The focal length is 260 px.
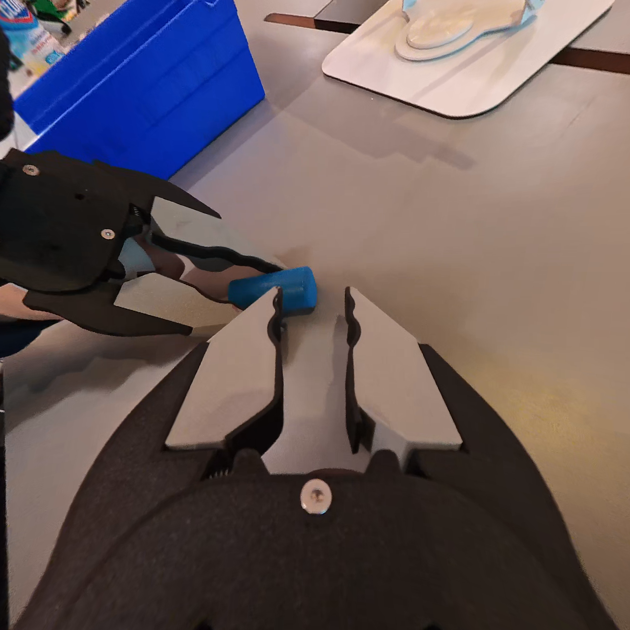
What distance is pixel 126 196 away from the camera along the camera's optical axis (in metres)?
0.149

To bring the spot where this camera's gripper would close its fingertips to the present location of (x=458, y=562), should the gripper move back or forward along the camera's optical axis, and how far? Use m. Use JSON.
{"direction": "back", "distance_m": 0.110}

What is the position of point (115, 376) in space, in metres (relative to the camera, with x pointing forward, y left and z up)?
(0.243, 0.183, -0.056)

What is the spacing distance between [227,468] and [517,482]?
66 millimetres

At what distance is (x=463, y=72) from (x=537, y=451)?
30.1 centimetres

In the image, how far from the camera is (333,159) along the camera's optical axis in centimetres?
25.4

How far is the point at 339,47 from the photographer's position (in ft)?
1.046

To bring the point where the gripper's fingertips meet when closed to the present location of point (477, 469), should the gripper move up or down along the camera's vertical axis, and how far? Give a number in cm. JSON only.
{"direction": "down", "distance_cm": 4.8}

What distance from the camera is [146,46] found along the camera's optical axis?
248 mm

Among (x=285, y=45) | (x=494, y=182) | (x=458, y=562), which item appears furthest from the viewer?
(x=285, y=45)

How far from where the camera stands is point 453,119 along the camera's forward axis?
0.223m

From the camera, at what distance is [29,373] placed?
0.947 ft

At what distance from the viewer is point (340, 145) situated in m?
0.258

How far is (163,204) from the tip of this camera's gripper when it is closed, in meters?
0.108

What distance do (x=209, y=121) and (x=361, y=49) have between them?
19.5cm

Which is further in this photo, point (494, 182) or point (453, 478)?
point (494, 182)

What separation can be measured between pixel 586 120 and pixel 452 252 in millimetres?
132

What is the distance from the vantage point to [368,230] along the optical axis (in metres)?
0.210

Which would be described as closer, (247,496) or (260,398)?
(247,496)

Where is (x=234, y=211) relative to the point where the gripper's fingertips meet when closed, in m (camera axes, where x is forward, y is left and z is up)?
(0.123, 0.083, 0.094)

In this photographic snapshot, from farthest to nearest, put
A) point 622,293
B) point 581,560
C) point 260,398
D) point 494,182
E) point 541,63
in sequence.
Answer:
point 541,63
point 494,182
point 622,293
point 581,560
point 260,398

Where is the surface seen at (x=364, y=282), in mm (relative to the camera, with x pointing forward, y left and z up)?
(193, -36, 24)

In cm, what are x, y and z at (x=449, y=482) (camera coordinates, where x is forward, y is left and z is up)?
(5.6, -2.8, -3.5)

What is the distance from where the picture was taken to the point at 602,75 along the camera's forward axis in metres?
0.192

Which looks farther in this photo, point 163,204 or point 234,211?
point 234,211

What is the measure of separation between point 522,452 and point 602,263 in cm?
15.4

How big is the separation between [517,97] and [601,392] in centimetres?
22.7
